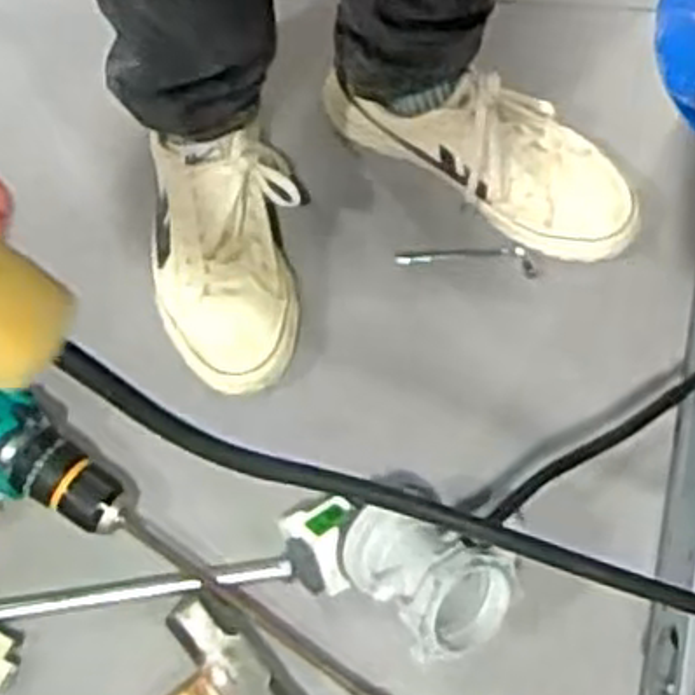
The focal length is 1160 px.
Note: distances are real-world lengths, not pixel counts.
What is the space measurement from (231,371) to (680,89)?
1.435 feet

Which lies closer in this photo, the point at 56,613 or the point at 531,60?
the point at 56,613

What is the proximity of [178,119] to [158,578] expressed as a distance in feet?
1.043

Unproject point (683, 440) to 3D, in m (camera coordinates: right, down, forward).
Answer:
(0.236, 0.065, 0.816)

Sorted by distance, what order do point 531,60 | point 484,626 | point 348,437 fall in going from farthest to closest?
point 531,60, point 348,437, point 484,626

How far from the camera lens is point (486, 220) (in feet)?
2.925

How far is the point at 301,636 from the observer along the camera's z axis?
79.6 centimetres

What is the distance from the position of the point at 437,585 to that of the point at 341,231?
32.2cm

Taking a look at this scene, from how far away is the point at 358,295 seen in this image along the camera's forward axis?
89.2cm

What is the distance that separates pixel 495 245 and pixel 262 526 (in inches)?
11.08

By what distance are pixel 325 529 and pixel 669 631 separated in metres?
0.229

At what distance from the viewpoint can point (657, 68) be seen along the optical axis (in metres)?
0.954

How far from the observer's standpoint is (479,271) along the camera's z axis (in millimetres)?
900

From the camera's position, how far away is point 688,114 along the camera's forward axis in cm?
94.0

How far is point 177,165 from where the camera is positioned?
84.4 centimetres

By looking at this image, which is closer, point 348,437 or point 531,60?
point 348,437

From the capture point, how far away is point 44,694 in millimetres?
793

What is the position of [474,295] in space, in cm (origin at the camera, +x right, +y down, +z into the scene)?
(9.7, -4.0, 89.3)

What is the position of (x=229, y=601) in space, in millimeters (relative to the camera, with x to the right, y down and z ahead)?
(-81, 173, 794)

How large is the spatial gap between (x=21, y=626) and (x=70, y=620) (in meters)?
0.033

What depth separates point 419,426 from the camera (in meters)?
0.851

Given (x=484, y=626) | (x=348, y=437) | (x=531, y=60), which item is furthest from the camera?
(x=531, y=60)

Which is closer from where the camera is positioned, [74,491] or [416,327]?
[74,491]
